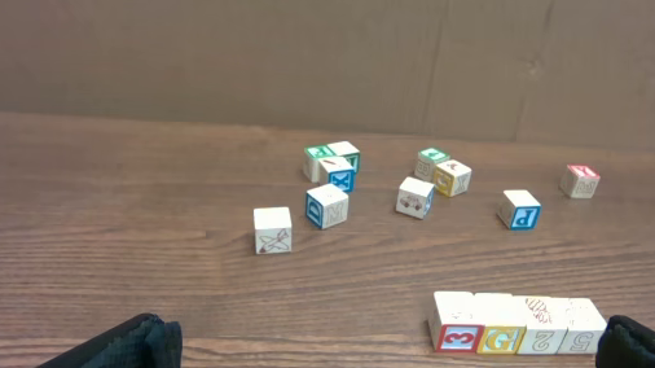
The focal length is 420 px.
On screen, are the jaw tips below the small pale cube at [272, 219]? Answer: Yep.
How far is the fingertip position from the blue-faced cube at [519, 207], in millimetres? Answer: Distance from the fingertips to the blue-faced cube at [519, 207]: 370 mm.
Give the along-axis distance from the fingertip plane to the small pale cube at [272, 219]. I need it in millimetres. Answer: In the pointing direction, the distance still to close between the jaws and the small pale cube at [272, 219] is 247 mm.
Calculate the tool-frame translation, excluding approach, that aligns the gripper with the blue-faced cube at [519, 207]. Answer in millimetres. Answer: The in-plane displacement from the gripper axis to the blue-faced cube at [519, 207] amounts to 151 mm right and 134 mm down.
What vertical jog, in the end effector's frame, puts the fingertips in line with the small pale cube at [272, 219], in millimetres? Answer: The up/down move of the end effector in its own frame that lines it up with the small pale cube at [272, 219] is 111 mm down.
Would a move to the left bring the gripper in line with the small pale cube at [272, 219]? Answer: yep
